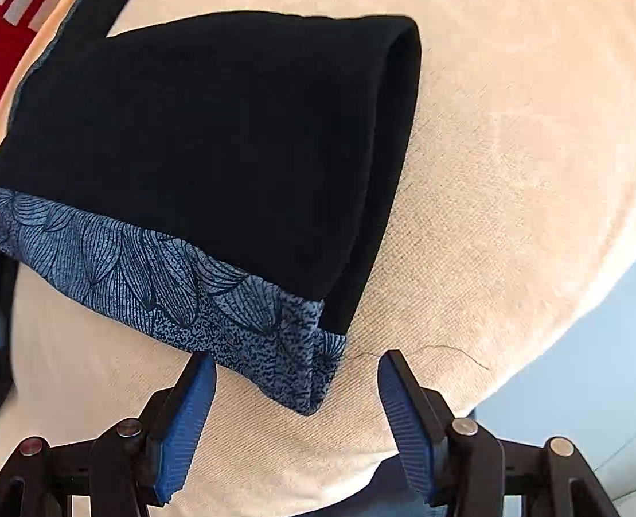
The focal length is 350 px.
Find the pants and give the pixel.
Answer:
[218, 136]

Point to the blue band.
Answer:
(167, 291)

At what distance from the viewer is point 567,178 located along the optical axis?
4.18 inches

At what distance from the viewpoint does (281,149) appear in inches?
5.14

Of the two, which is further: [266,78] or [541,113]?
[266,78]

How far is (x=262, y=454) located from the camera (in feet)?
0.516

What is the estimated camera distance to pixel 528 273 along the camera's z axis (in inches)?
4.65

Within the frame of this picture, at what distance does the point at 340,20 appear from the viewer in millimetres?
121

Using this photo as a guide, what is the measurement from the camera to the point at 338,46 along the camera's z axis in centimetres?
11.9

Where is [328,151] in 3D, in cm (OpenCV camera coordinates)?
(0.4, -3.9, 12.4)

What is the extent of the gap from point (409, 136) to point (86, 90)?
19.5 cm

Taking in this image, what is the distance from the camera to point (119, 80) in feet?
0.526

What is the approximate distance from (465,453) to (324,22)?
0.155 m

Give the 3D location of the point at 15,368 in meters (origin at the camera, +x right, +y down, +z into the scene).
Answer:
(-0.276, 0.099, 0.223)

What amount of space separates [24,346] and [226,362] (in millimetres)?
215

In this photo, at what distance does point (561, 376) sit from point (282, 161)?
592 mm

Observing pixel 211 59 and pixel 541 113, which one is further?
pixel 211 59

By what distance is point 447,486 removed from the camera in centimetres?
6.1
